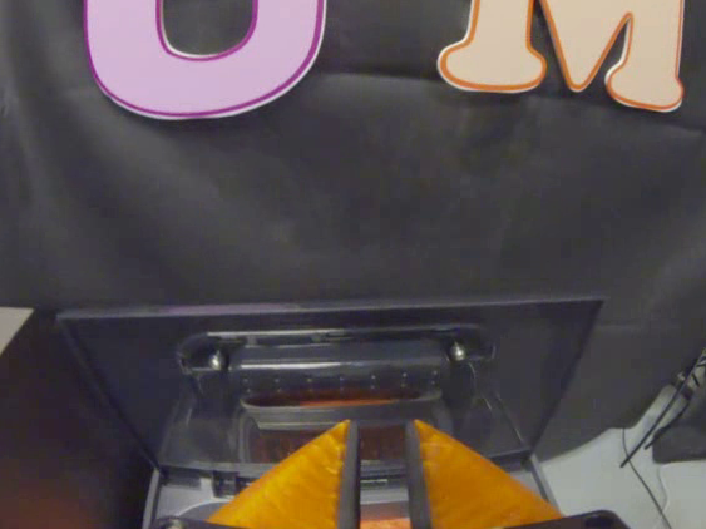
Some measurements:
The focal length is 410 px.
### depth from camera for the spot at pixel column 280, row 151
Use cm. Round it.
41 centimetres.

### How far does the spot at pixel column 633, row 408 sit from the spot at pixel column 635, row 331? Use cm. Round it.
39 centimetres.

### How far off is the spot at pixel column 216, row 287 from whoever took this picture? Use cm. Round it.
52 centimetres.

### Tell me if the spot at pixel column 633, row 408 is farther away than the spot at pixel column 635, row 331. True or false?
True.

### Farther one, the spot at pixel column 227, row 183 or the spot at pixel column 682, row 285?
The spot at pixel column 682, row 285.

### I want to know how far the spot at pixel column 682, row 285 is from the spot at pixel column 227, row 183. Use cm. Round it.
74 centimetres.

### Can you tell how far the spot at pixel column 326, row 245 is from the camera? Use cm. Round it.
48 centimetres.

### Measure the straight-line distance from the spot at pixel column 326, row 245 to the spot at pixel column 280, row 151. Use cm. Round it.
14 centimetres.

